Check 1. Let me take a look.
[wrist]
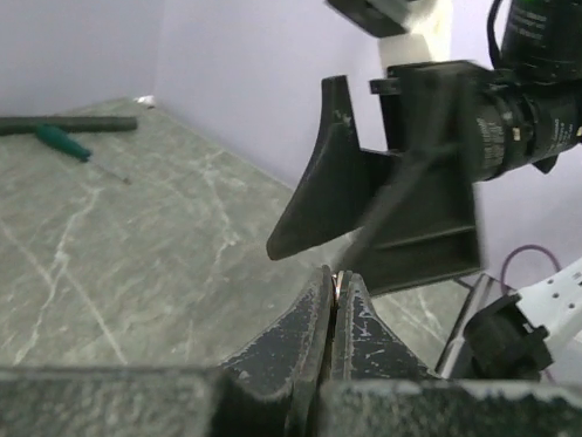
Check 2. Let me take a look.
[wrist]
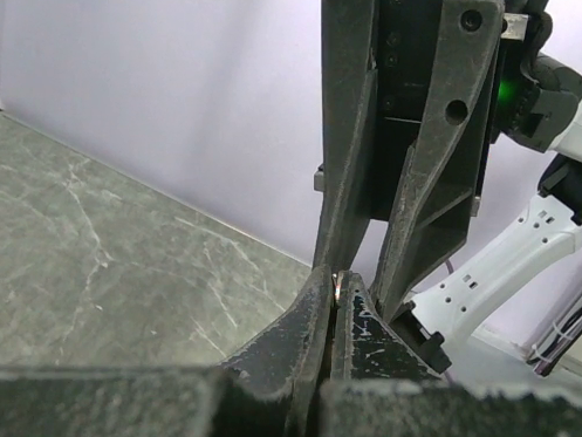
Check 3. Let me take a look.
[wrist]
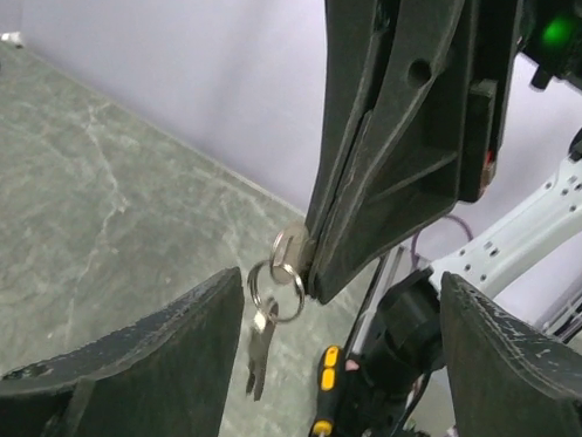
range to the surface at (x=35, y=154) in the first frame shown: 30.0 inches
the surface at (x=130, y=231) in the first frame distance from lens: 26.8 inches
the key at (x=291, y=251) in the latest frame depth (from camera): 6.4 inches
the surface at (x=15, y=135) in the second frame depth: 32.7 inches
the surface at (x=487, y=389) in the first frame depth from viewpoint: 1.3 inches
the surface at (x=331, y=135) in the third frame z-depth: 6.8 inches
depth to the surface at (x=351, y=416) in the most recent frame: 20.1 inches
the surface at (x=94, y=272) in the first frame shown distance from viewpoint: 23.9 inches
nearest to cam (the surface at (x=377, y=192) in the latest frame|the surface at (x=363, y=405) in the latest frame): the surface at (x=377, y=192) in the latest frame
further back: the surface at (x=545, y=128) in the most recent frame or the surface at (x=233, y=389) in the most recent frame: the surface at (x=545, y=128) in the most recent frame
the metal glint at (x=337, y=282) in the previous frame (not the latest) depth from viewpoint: 5.2 inches
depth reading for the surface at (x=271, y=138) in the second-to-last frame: 31.4 inches
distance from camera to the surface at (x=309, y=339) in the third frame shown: 23.4 inches
